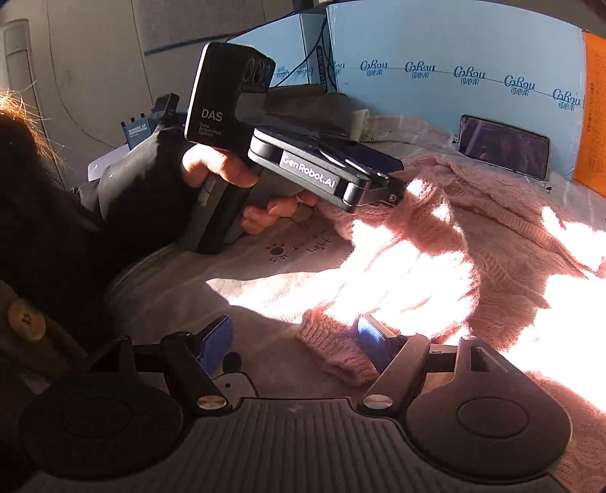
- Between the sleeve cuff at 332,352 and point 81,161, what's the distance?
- Best guess: 224.6 centimeters.
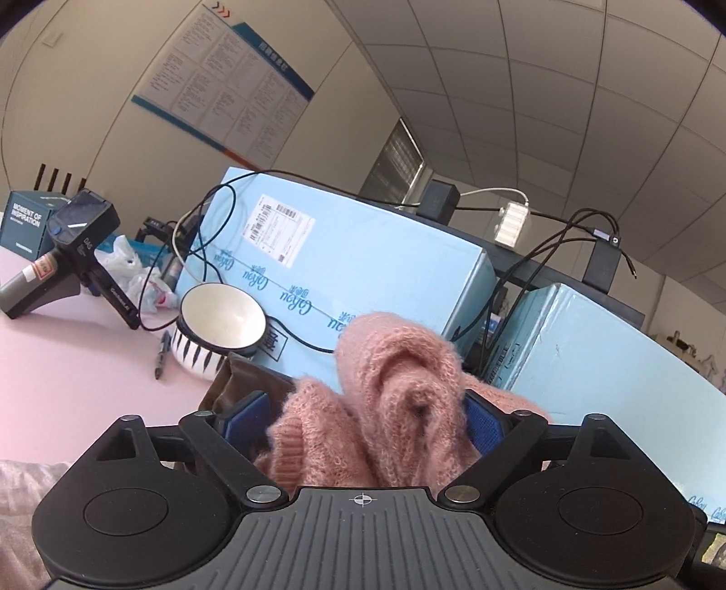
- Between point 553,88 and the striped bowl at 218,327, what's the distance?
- Best guess: 246.8 centimeters.
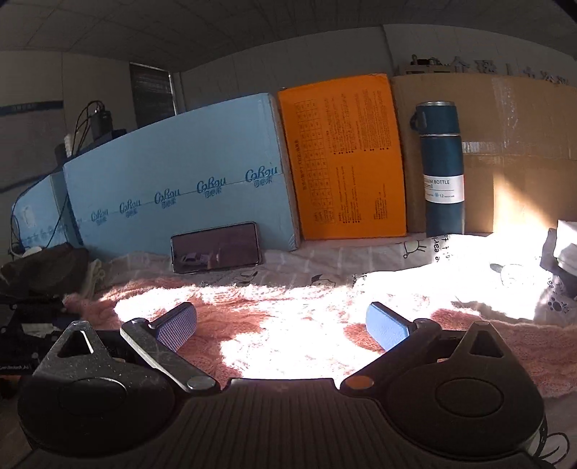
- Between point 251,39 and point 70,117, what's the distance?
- Best guess: 267.7 centimeters.
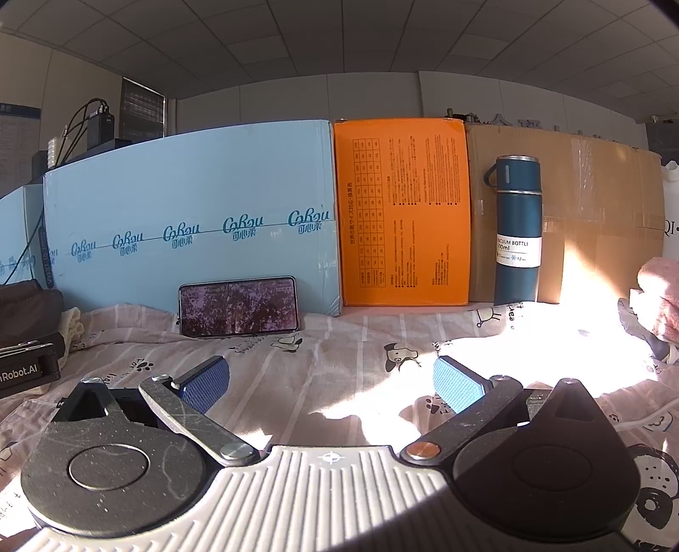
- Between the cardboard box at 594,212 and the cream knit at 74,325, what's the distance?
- Best guess: 78.9 centimeters.
